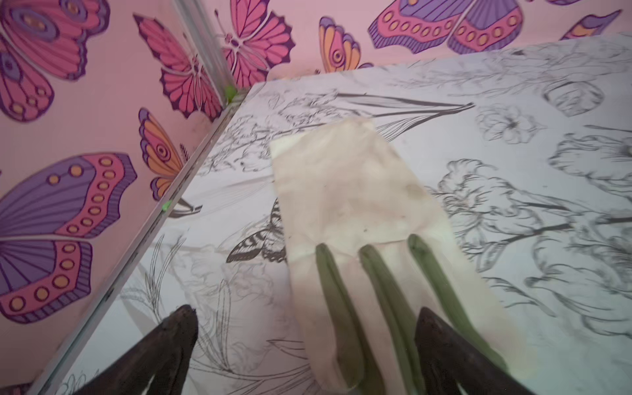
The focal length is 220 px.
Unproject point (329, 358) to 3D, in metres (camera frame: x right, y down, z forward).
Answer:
(0.014, 0.090, 0.129)

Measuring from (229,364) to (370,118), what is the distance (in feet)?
0.909

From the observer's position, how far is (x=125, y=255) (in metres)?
0.285

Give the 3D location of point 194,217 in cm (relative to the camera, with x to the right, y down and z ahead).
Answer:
(-12.3, 2.5, 24.7)

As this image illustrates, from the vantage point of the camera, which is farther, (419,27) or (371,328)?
(419,27)

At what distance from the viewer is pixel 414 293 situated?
137 millimetres

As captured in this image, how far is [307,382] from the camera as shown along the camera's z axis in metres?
0.135

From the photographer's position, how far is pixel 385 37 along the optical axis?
14.54 inches

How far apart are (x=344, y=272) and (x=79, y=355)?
222 millimetres

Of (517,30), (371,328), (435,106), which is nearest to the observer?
(371,328)

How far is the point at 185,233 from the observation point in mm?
235

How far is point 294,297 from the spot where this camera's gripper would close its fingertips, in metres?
0.070

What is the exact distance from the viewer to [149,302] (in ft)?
0.639

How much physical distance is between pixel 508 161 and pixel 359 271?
17.2 centimetres

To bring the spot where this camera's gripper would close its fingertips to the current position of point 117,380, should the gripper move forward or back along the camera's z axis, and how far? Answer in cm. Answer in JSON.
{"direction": "back", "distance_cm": 3.6}

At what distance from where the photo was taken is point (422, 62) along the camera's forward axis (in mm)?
346

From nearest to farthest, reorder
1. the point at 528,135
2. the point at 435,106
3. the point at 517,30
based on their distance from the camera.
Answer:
the point at 528,135, the point at 435,106, the point at 517,30

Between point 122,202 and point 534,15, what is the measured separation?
0.619 metres

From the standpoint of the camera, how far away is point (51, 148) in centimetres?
22.6

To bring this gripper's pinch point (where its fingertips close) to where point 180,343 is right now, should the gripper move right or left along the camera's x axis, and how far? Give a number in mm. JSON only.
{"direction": "left", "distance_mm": 47}

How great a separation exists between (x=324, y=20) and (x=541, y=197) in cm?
37.0

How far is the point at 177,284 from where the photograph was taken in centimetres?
19.9

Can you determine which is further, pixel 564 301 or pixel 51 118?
pixel 51 118

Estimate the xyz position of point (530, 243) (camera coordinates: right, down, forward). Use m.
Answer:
(0.157, 0.033, 0.154)

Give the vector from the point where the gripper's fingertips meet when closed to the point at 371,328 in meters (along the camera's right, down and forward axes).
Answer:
(0.039, 0.024, 0.035)

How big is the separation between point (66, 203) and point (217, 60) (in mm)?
337

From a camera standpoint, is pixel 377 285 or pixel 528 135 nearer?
pixel 377 285
